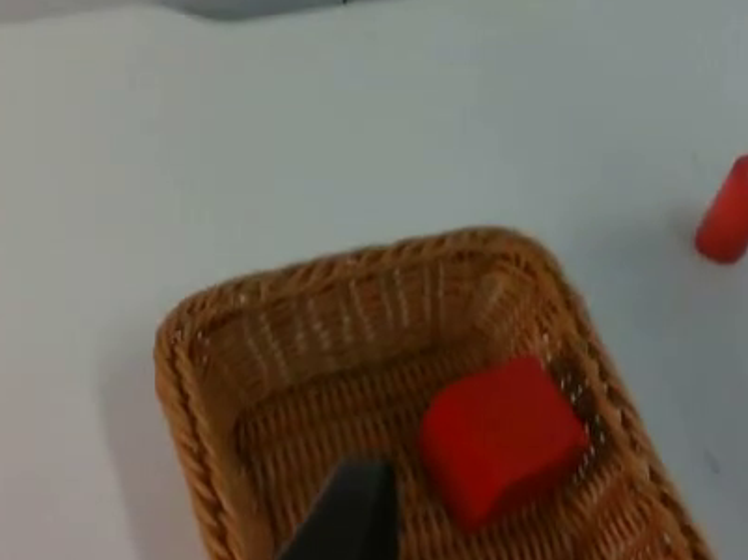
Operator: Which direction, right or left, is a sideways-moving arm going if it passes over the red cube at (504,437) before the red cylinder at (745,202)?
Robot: right
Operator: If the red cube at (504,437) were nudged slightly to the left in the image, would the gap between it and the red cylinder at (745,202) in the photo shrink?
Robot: no
